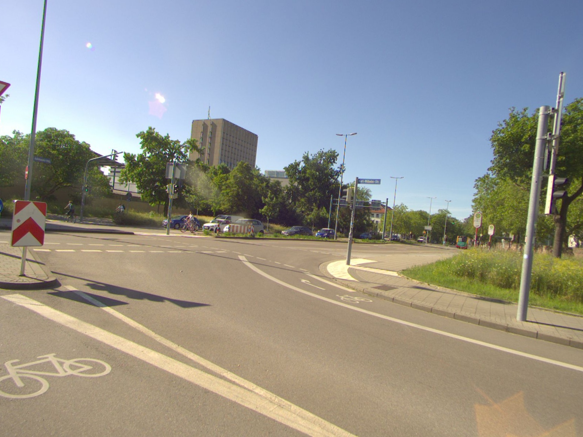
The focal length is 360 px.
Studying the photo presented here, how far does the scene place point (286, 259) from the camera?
14798 millimetres

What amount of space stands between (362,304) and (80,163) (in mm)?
34051

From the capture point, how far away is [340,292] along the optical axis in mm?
9606

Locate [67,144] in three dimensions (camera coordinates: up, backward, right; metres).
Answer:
(6.88, -34.59, -21.80)

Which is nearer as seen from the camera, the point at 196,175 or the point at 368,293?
the point at 368,293

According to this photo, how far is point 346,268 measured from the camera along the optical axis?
1391 centimetres

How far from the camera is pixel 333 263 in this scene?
15020mm

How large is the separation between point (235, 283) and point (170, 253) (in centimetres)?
465

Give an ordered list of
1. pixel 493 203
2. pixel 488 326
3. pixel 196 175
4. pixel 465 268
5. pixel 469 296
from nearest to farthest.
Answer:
pixel 488 326 → pixel 469 296 → pixel 465 268 → pixel 196 175 → pixel 493 203

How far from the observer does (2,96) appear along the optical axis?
811cm

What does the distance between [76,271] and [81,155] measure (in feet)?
103

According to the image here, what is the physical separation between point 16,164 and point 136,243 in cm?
2573

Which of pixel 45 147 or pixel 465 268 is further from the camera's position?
pixel 45 147

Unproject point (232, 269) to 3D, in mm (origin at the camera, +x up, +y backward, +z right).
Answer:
(-1496, -10862, -1810)

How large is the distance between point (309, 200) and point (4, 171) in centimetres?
5662

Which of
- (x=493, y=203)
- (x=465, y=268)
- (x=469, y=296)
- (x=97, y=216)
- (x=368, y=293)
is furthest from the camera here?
(x=493, y=203)

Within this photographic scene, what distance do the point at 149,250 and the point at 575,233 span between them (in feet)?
203

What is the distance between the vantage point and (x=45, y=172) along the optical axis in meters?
32.8

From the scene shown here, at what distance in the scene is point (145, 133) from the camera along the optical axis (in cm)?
4650

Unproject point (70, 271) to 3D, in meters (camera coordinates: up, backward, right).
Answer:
(-1.10, -7.62, -4.78)

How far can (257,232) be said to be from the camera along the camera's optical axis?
109 ft

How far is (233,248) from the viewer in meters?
17.2

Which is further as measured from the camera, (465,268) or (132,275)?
(465,268)
